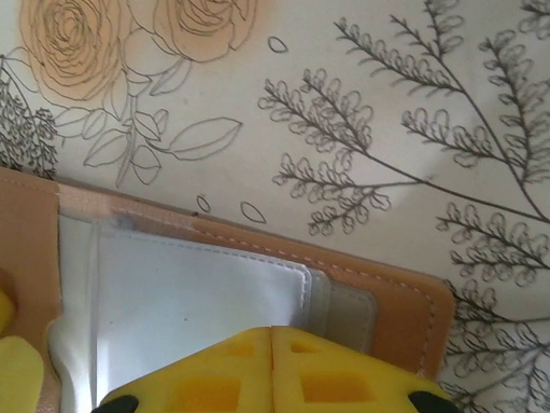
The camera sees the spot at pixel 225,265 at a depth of 10 cm.
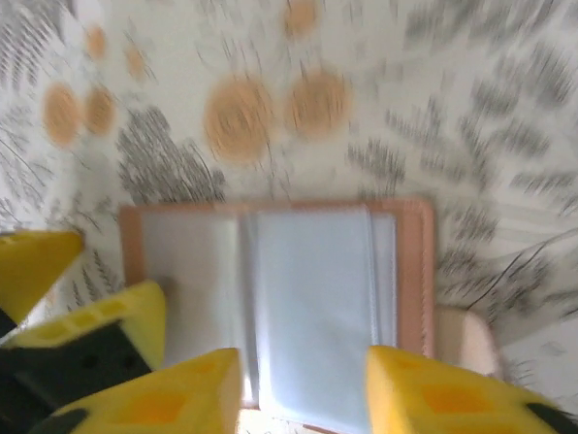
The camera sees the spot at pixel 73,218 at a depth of 26 cm.
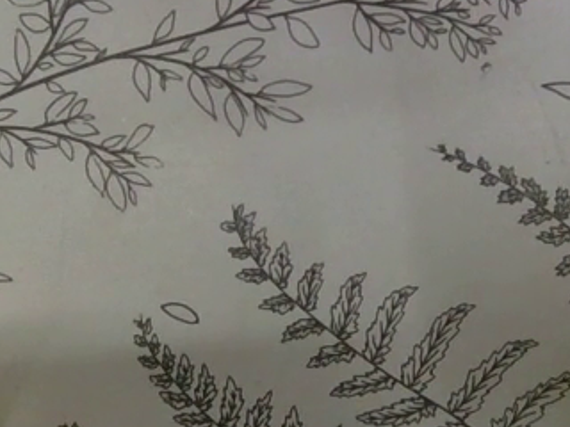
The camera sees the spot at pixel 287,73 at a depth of 9 cm.
